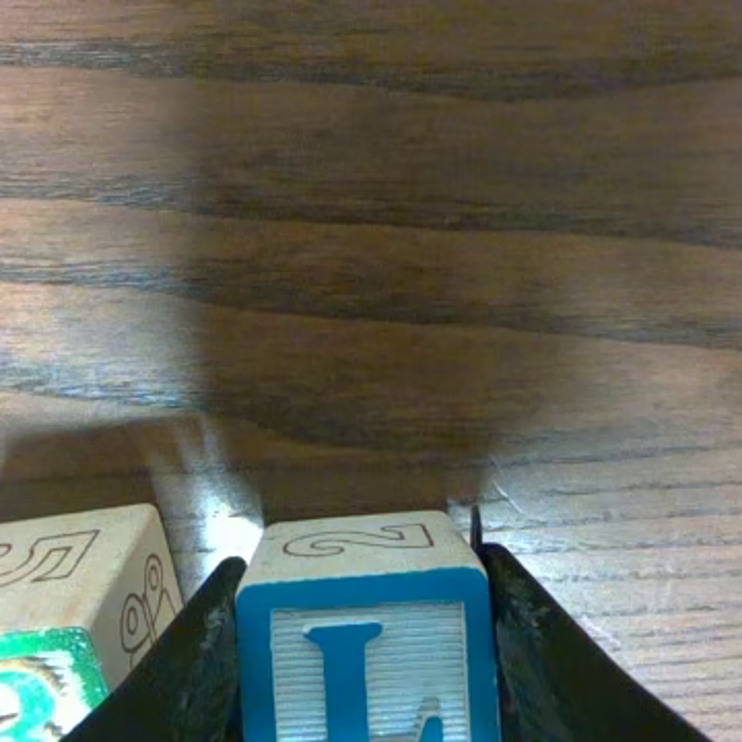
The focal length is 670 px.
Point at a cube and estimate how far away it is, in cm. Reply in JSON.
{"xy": [363, 590], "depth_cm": 8.1}
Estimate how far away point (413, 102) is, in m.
0.090
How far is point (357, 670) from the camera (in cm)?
8.1
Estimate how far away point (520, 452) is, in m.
0.105
